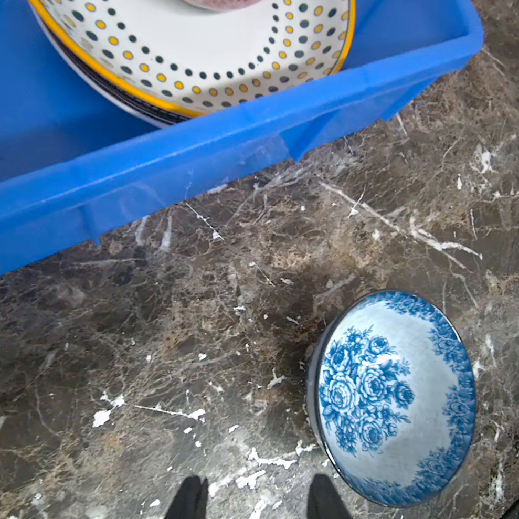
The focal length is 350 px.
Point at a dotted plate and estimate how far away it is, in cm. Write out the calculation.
Position in the image: (194, 62)
Opposite edges: (61, 53), (346, 53)
Size in pixels = 346 - 61 = 285 px
Actual size ≈ 16.7 cm
Depth = focal length · actual size / size in pixels = 350 · 16.7 / 285 = 20.5 cm
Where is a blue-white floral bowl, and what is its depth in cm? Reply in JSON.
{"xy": [390, 368], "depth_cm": 26.3}
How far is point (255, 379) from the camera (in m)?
0.24
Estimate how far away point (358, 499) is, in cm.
25.6
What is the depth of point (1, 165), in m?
0.20
